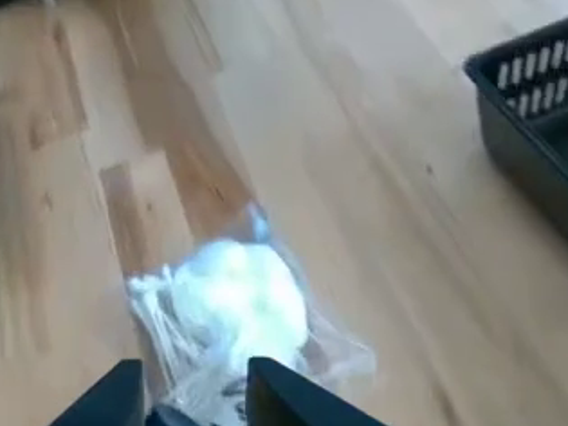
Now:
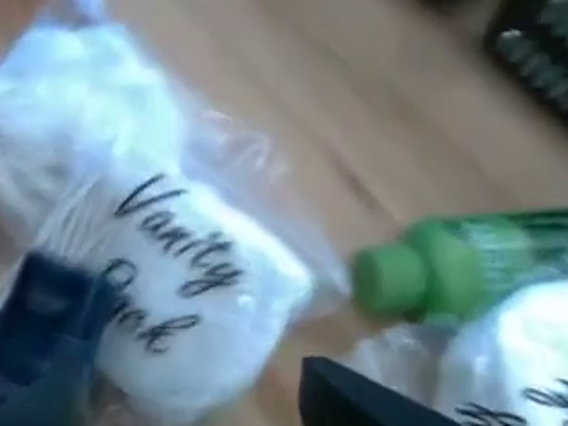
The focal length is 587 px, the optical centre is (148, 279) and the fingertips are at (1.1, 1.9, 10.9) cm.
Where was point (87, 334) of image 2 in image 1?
out of view
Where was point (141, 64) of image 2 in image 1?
[281, 281]
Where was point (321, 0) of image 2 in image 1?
[471, 243]
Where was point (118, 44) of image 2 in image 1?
[267, 263]
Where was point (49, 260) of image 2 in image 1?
[160, 416]
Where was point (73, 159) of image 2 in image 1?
[210, 344]
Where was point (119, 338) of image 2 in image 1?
out of view
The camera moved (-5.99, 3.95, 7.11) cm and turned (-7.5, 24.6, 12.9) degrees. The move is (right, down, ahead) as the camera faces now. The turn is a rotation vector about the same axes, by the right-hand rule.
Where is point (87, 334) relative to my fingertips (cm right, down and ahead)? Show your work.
Same point in image 1: out of view, so can't triangulate
Depth by eye: about 15.9 cm
Right of the camera = (x - centre x) * depth / focal length = (87 - 148) * 15.9 / 587 = -1.7 cm
Down from the camera = (y - centre y) * depth / focal length = (334 - 279) * 15.9 / 587 = 1.5 cm
Offset = (right, down, depth) - fingertips = (-1.7, 1.5, 15.9) - (1.1, 1.9, 10.9) = (-2.8, -0.4, 5.0) cm
Is that point where the fingertips would close? no
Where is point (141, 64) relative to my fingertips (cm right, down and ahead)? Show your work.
Same point in image 1: (281, 281)
Lens distortion: small
Without the rotation = (281, 281) rotated by (7.5, -24.6, -12.9) degrees = (15, 202)
Disparity in y = 202 - 64 = 138 px
Pixels from centre = 202 - 279 = -77 px
Depth = (focal length * move down - pixels from centre * move ahead) / disparity = (587 * 3.95 - (-77) * 7.11) / 138 = (2318.65 - (-547.47)) / 138 = 2866.12 / 138 = 20.8 cm
Right of the camera = (x - centre x) * depth / focal length = (141 - 148) * 20.8 / 587 = -0.2 cm
Down from the camera = (y - centre y) * depth / focal length = (64 - 279) * 20.8 / 587 = -7.6 cm
Offset = (right, down, depth) - fingertips = (-0.2, -7.6, 20.8) - (1.1, 1.9, 10.9) = (-1.3, -9.5, 9.9) cm
Is that point where the fingertips would close? no
